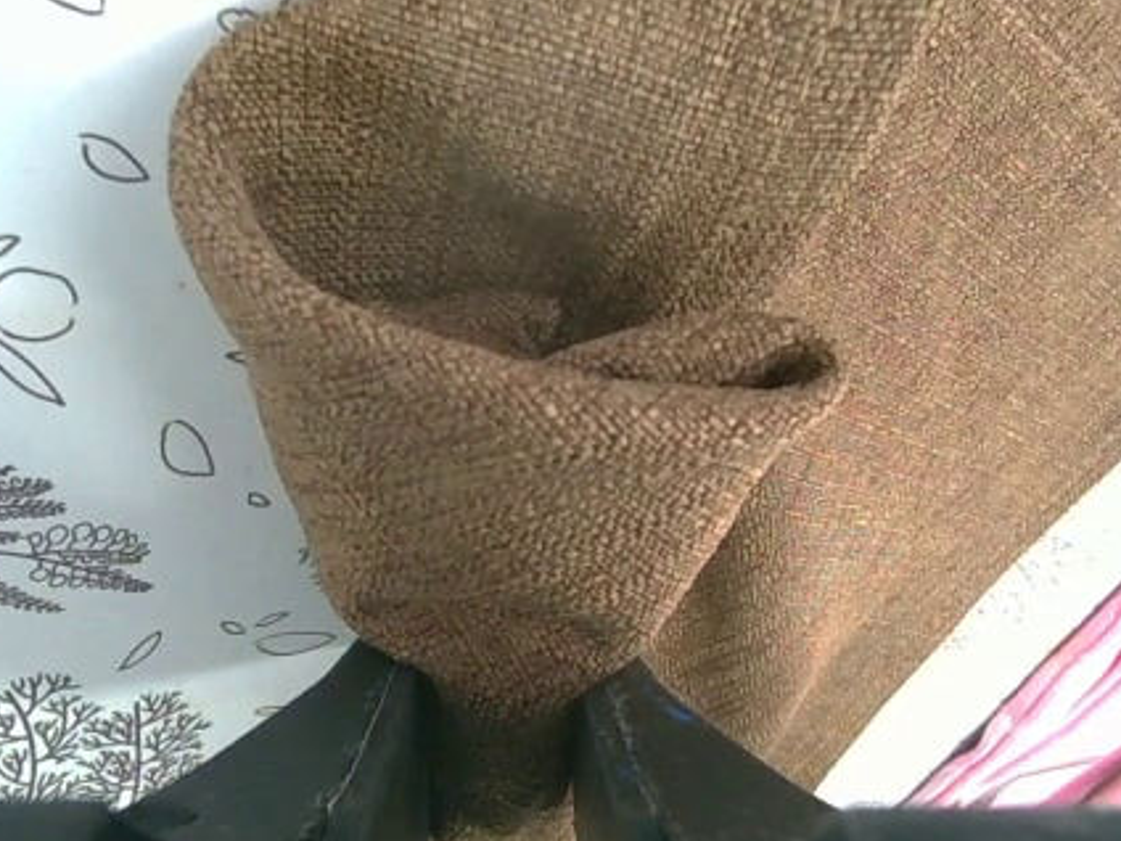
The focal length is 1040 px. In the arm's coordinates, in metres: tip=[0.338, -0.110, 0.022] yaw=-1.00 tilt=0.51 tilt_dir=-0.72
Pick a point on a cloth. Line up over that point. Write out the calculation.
Cloth: at (704, 249)
Where the gripper would land: (480, 590)
Offset right in the image ≈ 0.024 m
Offset up in the image ≈ 0.056 m
Image right, in the arm's axes = (cos(yaw), sin(yaw)) = (cos(-1.00), sin(-1.00)) = (0.540, -0.841)
Image up, in the arm's axes = (-sin(yaw), cos(yaw)) = (0.841, 0.540)
Move = offset right · image right + offset up · image up = 0.024 · (0.540, -0.841) + 0.056 · (0.841, 0.540) = (0.060, 0.010) m
Goal = tip + move = (0.338, -0.110) + (0.060, 0.010) = (0.398, -0.100) m
Distance to move = √(0.060² + 0.010²) = 0.061 m
Lined up to begin with (within 0.02 m)? 0.061 ≥ 0.02, so no
